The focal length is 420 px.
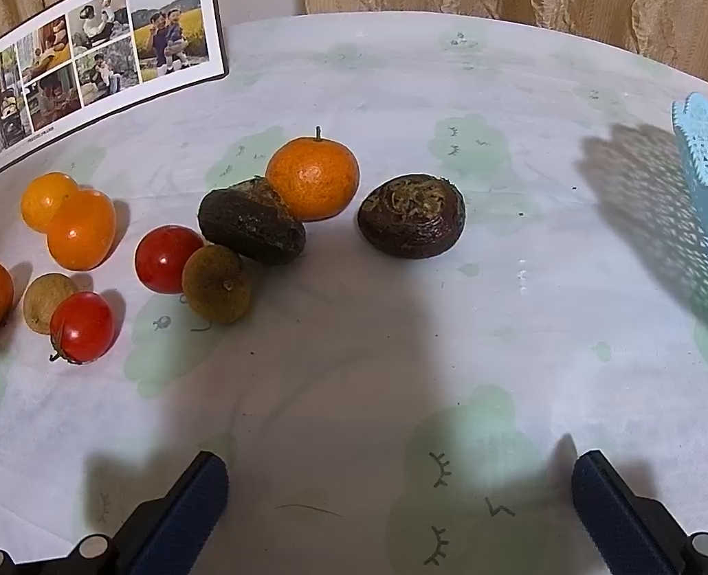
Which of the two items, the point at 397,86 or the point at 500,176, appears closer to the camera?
the point at 500,176

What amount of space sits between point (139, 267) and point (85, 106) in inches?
11.95

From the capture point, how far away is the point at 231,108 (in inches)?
11.23

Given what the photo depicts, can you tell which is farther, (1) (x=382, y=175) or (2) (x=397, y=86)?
(2) (x=397, y=86)

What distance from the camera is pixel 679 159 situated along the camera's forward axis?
213 millimetres

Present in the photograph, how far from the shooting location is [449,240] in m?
0.154

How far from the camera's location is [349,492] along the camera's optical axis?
105mm

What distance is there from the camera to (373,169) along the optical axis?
0.677 feet

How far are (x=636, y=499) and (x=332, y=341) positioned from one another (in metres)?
0.102

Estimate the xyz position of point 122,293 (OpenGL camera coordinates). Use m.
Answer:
(-0.103, 0.000, -0.167)

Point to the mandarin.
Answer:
(313, 178)

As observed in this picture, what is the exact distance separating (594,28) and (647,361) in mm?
655

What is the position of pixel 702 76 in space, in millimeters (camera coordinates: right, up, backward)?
(601, 413, -496)

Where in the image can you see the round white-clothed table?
(372, 384)

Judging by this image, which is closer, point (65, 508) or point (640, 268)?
point (65, 508)

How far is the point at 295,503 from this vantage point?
0.104 meters

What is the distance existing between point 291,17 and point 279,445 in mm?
430

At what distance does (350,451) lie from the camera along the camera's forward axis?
0.113 metres

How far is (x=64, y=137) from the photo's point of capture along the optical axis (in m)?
0.332

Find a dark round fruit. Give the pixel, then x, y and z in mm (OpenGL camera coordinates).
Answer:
(411, 216), at (20, 26, -151)
